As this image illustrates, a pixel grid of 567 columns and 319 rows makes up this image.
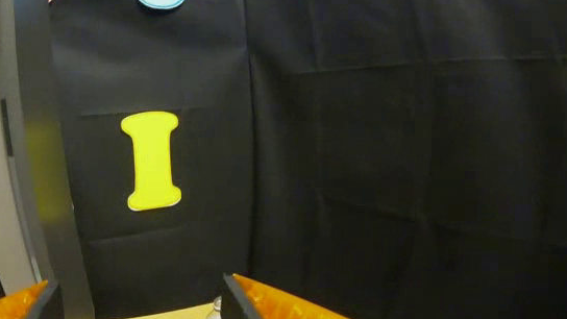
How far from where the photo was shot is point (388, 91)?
750mm

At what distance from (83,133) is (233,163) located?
20.11 inches

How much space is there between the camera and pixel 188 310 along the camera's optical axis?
84.8 cm

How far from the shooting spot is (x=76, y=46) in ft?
2.51

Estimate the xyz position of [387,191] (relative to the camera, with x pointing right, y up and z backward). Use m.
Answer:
(0.259, -0.086, -0.790)

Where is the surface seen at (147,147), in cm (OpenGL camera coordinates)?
(-40.4, 4.0, -94.0)

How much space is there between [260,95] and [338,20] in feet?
1.38

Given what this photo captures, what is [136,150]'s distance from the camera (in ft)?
3.01

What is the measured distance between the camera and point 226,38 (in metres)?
1.06

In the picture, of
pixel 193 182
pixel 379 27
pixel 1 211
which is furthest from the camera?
pixel 193 182

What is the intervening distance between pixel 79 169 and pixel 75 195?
91mm

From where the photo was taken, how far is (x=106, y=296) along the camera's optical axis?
0.92 meters

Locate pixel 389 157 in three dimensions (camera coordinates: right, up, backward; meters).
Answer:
(0.258, 0.000, -0.777)

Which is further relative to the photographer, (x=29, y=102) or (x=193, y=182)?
(x=193, y=182)

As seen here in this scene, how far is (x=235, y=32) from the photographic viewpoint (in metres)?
1.08

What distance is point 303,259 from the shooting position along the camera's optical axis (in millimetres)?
1045

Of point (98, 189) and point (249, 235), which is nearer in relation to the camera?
point (98, 189)

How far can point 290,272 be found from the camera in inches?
43.07

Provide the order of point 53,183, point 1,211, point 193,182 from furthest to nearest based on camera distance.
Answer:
1. point 193,182
2. point 53,183
3. point 1,211

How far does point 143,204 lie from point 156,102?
1.193ft

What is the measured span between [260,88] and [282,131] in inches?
7.58

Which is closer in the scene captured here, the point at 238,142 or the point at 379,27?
the point at 379,27

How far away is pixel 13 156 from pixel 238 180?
92.1cm
